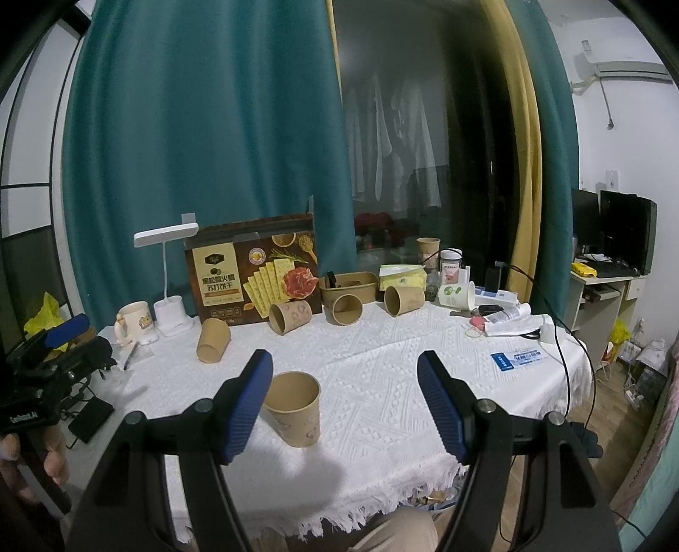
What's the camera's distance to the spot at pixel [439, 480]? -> About 266 mm.
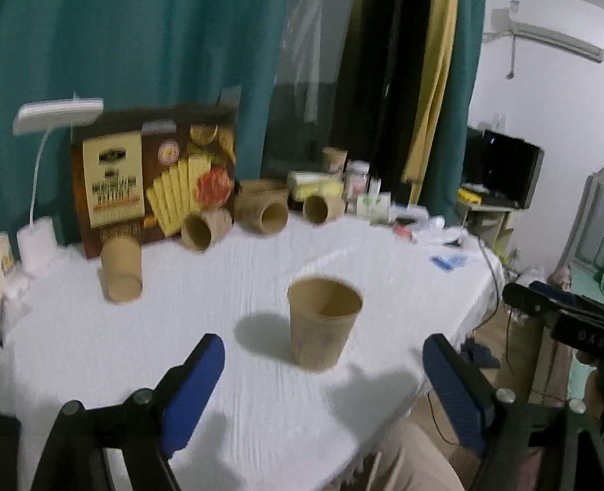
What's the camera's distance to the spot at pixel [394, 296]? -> About 419 mm.
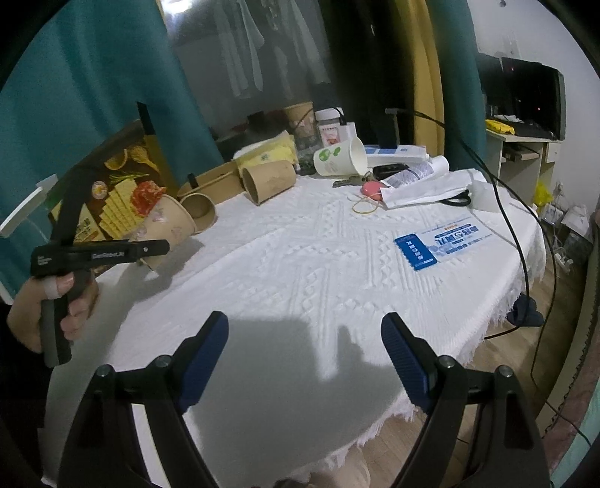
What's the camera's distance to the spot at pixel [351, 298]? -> About 205 mm.
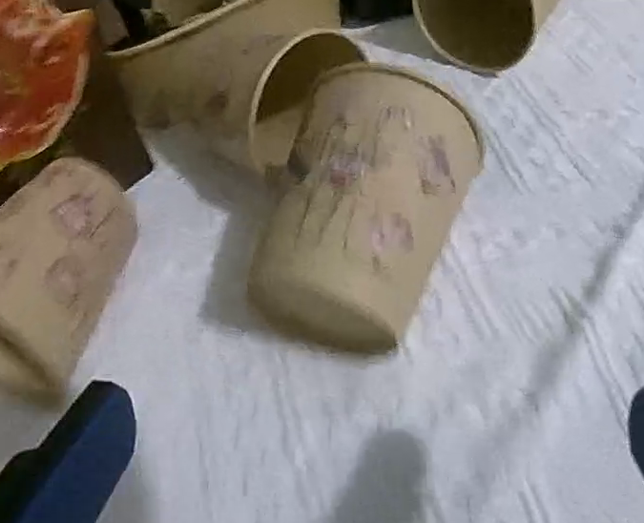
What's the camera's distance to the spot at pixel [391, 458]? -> About 181 mm.
